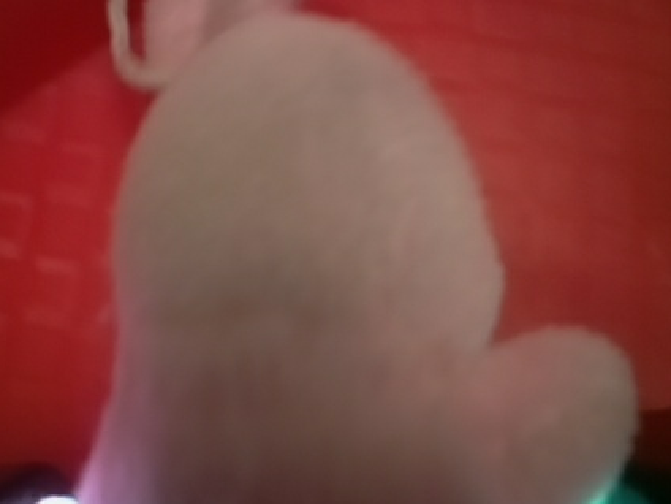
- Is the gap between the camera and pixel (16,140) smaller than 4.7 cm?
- no
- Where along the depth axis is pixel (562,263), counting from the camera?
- 7.1 cm
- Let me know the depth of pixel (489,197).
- 7.2 cm
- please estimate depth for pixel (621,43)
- 7.9 cm
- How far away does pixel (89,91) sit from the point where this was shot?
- 6.9 cm
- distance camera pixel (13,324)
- 6.0 cm
